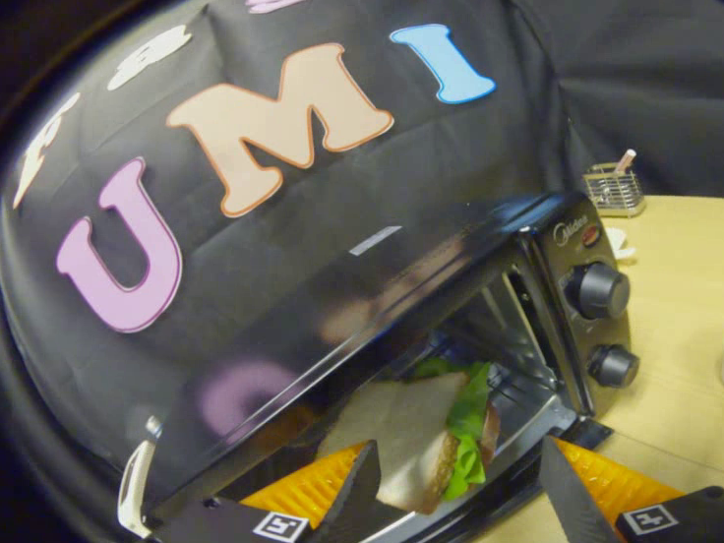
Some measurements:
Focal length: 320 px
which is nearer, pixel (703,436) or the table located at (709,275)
pixel (703,436)

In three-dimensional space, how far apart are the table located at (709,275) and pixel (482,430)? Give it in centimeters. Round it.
approximately 34 centimeters

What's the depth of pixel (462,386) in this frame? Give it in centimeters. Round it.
approximately 16 centimeters

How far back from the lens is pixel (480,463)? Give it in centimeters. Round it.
approximately 13 centimeters

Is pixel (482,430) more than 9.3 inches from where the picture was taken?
no

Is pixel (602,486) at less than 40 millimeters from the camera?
no

